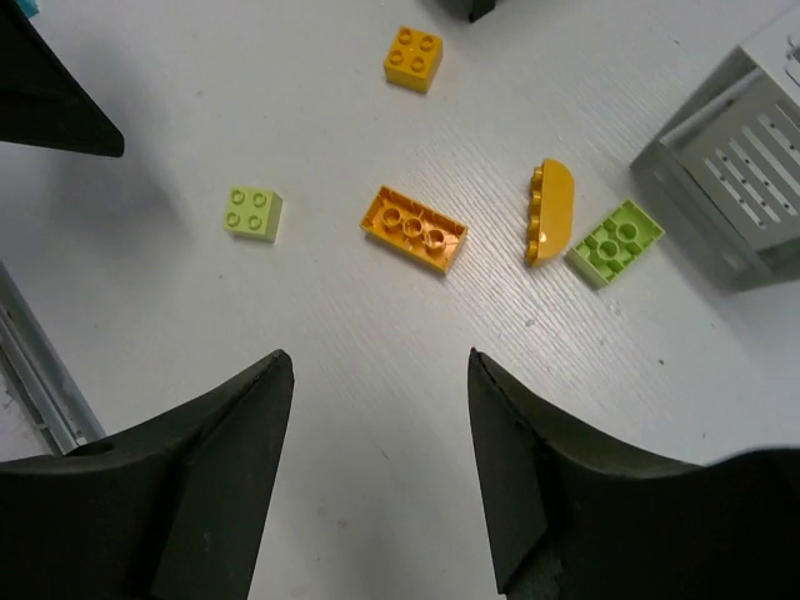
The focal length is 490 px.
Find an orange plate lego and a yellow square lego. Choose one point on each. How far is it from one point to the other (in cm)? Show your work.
Orange plate lego: at (418, 230), depth ≈ 32.7 cm
Yellow square lego: at (413, 61), depth ≈ 32.9 cm
Gap across the image ≈ 11.5 cm
Depth gap = 32.9 − 32.7 = 0.2 cm
Total distance = √(gap across the image² + depth gap²) = √(11.5² + 0.2²) = 11.5 cm
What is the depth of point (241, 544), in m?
0.10
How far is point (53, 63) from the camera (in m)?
0.23
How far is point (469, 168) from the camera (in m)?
0.34
